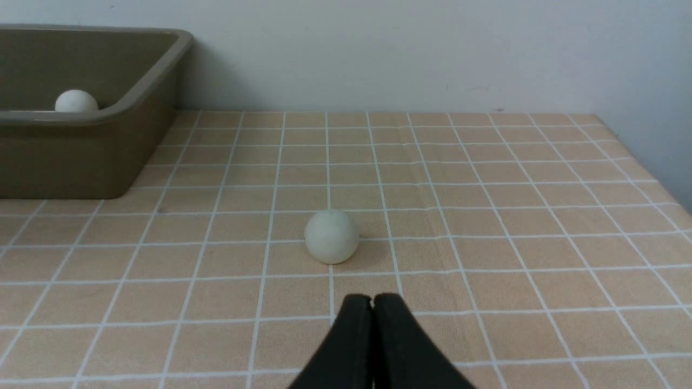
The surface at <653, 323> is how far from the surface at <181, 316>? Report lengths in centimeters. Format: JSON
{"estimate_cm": 30.1}

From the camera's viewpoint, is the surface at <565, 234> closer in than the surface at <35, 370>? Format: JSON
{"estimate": false}

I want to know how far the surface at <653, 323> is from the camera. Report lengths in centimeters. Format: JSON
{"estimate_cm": 31.5}

